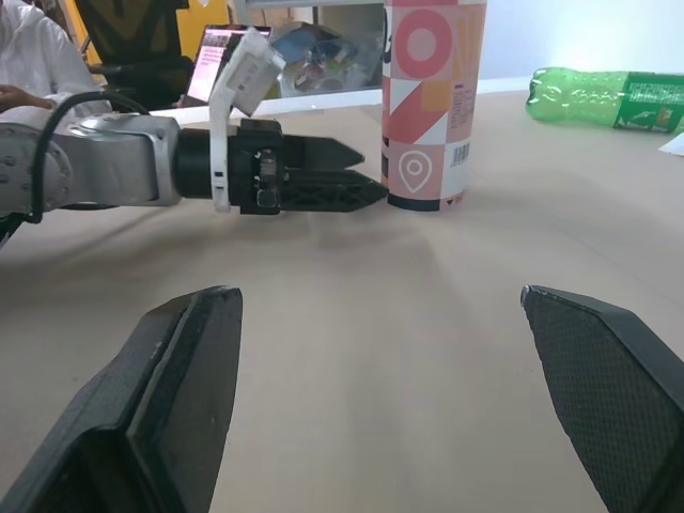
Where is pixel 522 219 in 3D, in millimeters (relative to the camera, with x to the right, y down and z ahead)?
(135, -28, 315)

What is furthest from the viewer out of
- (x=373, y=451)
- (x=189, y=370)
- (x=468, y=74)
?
(x=468, y=74)

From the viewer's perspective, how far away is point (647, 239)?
0.28m

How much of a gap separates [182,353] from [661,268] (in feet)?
0.96

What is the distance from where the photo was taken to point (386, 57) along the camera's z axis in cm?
28.1

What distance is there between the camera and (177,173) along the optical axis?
0.29 metres

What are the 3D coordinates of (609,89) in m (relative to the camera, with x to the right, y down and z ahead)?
(0.316, -0.198, 0.491)

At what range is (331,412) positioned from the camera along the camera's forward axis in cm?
17.7

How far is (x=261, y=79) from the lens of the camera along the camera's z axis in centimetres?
26.7

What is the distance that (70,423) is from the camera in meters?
0.06

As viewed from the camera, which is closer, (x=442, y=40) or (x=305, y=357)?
(x=305, y=357)

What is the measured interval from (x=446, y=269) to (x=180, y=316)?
0.21 meters

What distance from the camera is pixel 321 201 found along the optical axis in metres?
0.30

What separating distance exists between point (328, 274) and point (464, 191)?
14.8 cm

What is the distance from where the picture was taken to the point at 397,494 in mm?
144

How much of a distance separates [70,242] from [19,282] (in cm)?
5.0

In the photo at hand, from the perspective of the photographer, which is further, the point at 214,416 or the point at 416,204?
the point at 416,204

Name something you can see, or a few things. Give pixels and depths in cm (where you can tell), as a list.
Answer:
- table (428, 354): 20.3 cm
- upright pink-patterned tube (433, 107): 28.6 cm
- green bottle (609, 96): 49.2 cm
- laptop (227, 55)
